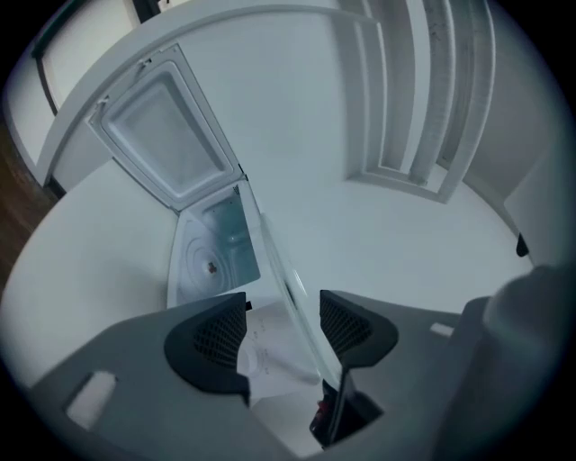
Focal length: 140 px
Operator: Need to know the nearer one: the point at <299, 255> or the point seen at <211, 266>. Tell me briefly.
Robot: Closer: the point seen at <211, 266>
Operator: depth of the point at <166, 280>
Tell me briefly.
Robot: It's 225 mm away.
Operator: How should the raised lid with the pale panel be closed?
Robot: Lower it gently by its free edge.
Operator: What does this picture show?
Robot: A wide-angle view past a gripper's two dark, textured fingers shows a white box-like container with its lid open and a pale blue interior, among white surfaces.
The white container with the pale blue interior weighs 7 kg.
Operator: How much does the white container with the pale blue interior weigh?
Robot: It weighs 7 kg.
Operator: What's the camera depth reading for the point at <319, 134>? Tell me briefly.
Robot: Roughly 565 mm from the viewpoint.
